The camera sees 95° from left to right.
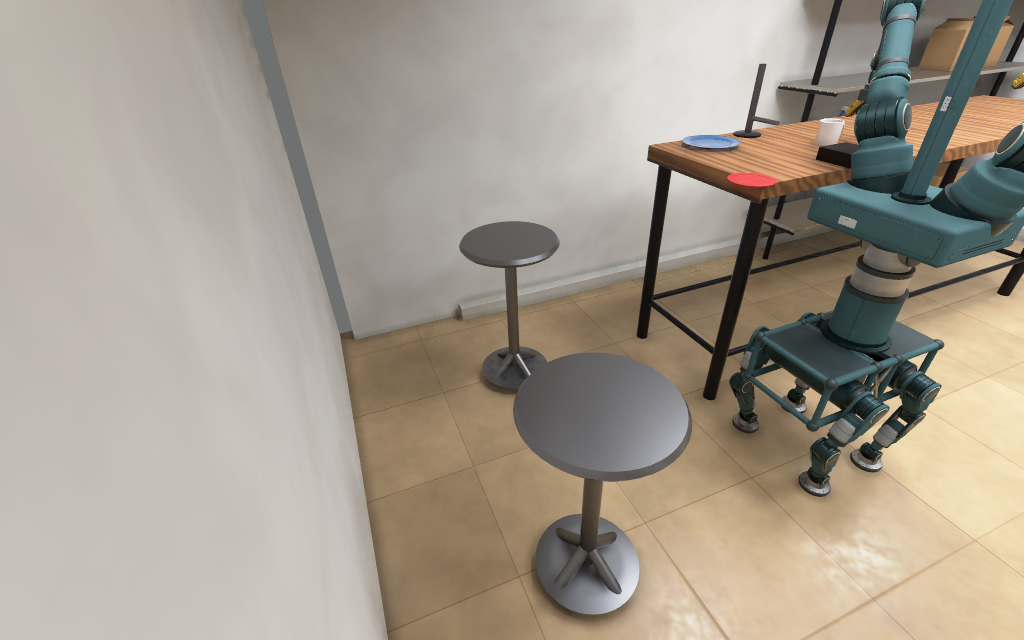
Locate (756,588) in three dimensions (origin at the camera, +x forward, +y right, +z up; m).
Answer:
(1.367, 0.713, -0.783)

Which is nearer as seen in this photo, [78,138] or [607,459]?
[78,138]

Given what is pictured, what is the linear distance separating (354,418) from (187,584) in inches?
70.27

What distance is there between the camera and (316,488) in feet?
2.683

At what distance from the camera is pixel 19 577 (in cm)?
18.2

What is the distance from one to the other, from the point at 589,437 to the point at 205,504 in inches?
29.34

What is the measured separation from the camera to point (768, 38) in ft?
8.258

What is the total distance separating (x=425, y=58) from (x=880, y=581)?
7.951 feet

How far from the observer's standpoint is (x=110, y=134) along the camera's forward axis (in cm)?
35.9

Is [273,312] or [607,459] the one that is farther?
[607,459]

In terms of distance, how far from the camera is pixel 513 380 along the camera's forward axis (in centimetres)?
211.4

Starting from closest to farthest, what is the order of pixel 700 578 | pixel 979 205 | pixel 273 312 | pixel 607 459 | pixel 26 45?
1. pixel 26 45
2. pixel 273 312
3. pixel 607 459
4. pixel 979 205
5. pixel 700 578

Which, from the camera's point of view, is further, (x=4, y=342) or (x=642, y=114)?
(x=642, y=114)

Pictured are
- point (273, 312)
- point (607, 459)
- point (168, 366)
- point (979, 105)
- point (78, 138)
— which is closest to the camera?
point (78, 138)

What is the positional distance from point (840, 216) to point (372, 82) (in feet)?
5.789

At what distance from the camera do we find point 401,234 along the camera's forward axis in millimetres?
2304

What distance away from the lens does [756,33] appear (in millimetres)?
2475

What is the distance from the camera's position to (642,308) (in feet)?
7.617

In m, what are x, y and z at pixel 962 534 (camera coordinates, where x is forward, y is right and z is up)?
(1.478, 1.421, -0.677)

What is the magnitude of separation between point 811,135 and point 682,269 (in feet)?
3.812

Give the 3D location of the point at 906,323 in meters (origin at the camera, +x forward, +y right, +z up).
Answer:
(2.434, 2.049, -0.018)

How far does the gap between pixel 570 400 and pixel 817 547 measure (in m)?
1.045

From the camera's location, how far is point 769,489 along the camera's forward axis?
1.641 m
